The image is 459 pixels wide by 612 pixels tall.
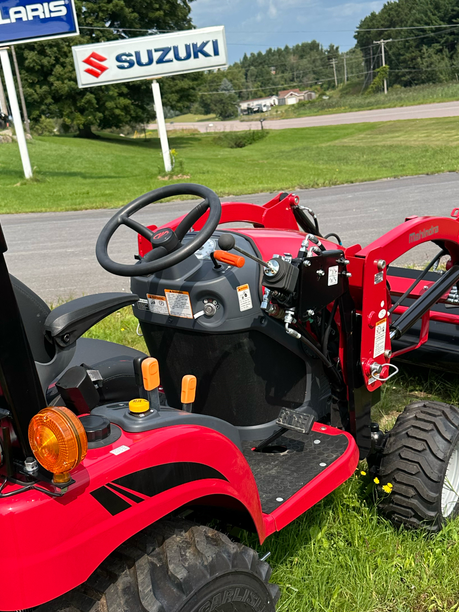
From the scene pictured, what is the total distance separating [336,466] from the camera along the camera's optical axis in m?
2.95

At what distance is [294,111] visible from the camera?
231 feet

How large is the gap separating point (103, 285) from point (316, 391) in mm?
5003

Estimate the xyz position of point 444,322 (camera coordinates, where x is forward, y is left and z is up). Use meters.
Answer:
(4.78, -1.36, -0.11)

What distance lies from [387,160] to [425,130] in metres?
12.7

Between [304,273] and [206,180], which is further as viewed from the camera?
[206,180]

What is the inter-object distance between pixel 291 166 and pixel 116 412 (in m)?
22.9

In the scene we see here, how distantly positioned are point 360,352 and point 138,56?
1793 cm

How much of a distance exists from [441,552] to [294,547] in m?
0.60

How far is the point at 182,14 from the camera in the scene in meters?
40.0

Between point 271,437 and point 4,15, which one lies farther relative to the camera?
point 4,15

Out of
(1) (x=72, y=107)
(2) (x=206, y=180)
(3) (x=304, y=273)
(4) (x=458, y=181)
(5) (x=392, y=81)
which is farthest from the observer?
(5) (x=392, y=81)

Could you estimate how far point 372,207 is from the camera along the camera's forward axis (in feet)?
41.2

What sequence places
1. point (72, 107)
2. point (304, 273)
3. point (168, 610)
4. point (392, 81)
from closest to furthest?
1. point (168, 610)
2. point (304, 273)
3. point (72, 107)
4. point (392, 81)

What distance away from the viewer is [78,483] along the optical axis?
1.64 metres

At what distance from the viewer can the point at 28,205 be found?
53.1 ft

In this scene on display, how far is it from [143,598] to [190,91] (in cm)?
3804

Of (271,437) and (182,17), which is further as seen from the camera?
(182,17)

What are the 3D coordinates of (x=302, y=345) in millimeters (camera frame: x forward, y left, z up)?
(3210, -310, -171)

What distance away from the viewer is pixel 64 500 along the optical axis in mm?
1612

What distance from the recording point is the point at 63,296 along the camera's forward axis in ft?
24.7

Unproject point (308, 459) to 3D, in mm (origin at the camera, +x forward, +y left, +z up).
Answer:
(3017, -320, -625)

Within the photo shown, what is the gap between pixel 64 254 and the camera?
9.97m
